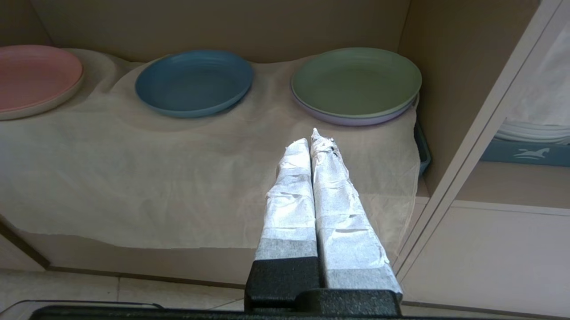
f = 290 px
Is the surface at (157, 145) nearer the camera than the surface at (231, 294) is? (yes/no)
yes
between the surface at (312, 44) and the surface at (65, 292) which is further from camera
surface at (65, 292)
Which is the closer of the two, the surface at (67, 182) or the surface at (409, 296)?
surface at (67, 182)
